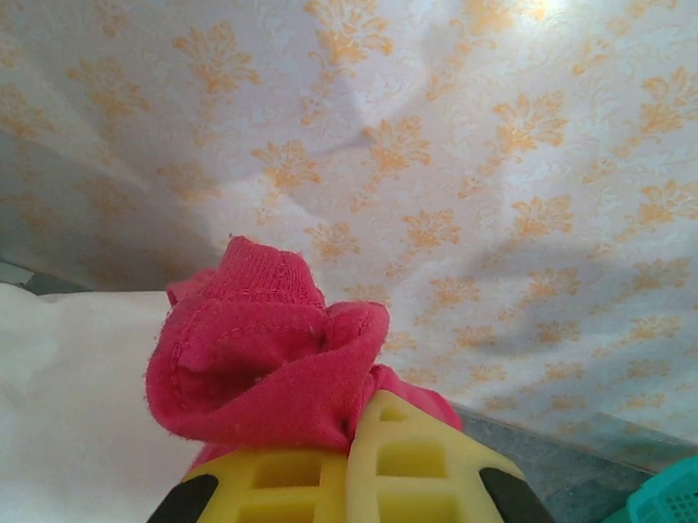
The extra depth of point [557, 423] over point [417, 338] is 0.138 metres.
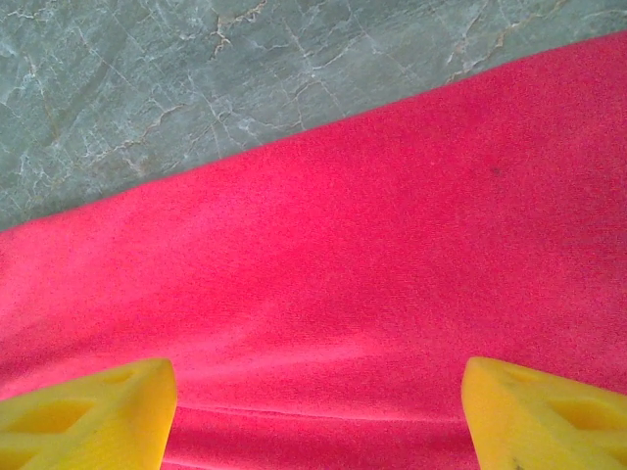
The extra depth of point [296, 399] over point [406, 338] is 0.022 metres.
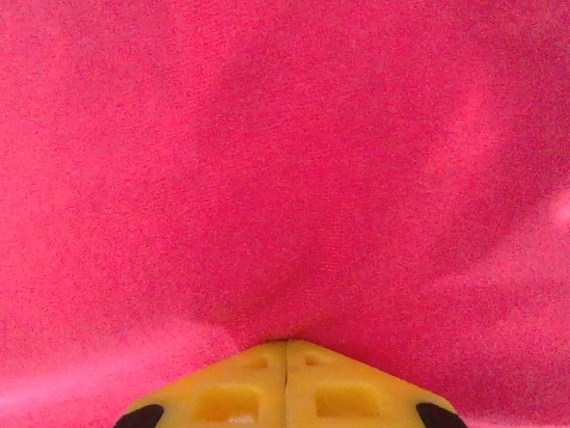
The extra depth of point [101, 343] over point [128, 41] is 0.028 metres.
